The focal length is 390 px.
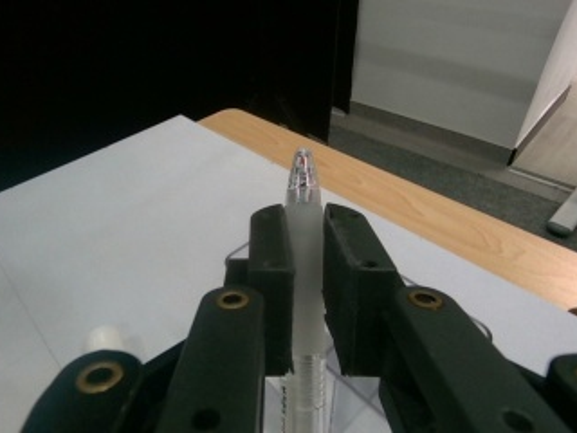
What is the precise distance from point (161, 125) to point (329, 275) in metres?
0.533

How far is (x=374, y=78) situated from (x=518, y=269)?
1590mm

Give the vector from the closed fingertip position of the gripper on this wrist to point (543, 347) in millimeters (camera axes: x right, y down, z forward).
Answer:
(179, 87, 175)

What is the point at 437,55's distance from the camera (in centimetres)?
156.3

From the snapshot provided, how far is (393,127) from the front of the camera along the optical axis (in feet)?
6.056

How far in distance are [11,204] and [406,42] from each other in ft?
5.211

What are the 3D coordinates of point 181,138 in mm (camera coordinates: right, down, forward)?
(-149, -108, 534)

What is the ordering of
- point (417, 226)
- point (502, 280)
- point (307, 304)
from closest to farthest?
point (307, 304)
point (502, 280)
point (417, 226)

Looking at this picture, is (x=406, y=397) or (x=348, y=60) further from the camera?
(x=348, y=60)

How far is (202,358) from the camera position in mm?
55

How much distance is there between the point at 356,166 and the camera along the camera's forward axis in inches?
19.91

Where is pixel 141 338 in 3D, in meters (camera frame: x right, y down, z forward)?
(-0.114, 0.094, 0.297)

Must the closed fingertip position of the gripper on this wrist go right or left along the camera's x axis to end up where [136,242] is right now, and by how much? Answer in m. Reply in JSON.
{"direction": "left", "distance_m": 0.154}

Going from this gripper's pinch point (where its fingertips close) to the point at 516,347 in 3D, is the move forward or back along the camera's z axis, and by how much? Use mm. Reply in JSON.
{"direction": "forward", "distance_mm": 175}

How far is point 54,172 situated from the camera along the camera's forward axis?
0.476m

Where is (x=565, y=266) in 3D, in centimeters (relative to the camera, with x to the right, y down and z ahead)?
(25.4, 4.6, 37.1)

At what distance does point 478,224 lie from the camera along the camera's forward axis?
1.370 feet

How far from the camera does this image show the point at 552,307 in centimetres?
31.3

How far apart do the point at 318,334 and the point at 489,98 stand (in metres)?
1.680

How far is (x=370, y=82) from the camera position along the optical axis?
71.80 inches

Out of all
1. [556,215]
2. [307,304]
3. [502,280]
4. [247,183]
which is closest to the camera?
[307,304]

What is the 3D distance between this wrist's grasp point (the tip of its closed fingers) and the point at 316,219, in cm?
1.9

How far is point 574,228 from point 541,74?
0.532 m

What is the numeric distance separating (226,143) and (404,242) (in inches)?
10.68

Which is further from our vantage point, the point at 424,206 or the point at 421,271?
the point at 424,206

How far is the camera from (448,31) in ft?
4.892
